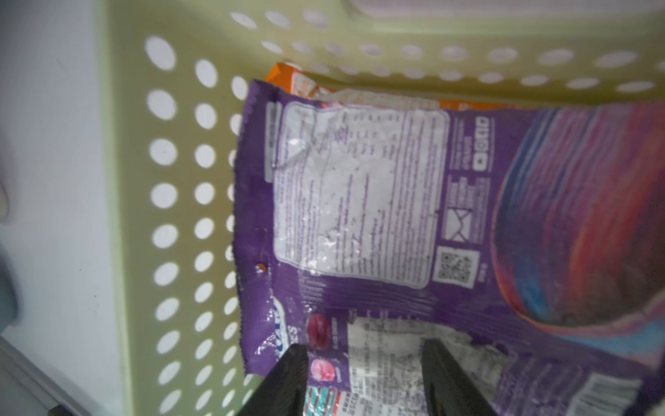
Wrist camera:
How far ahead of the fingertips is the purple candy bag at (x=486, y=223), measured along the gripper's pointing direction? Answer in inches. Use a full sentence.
Along the tool axis, the purple candy bag at (x=486, y=223) sits beyond the tool tip by 0.5 in.

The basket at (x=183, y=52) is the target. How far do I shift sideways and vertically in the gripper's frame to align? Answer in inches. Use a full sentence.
In the tool frame, pointing the fingers straight at the basket at (x=183, y=52) calls for a shift of 2.3 in left and 3.9 in up.

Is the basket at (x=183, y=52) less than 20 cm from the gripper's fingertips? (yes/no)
Yes.

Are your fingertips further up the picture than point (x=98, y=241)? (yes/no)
No.

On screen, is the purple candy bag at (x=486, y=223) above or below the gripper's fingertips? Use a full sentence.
The purple candy bag at (x=486, y=223) appears above the gripper's fingertips in the picture.

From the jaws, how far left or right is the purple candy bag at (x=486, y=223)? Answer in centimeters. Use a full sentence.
Taken left-right from the claw, the purple candy bag at (x=486, y=223) is located 4.9 cm right.

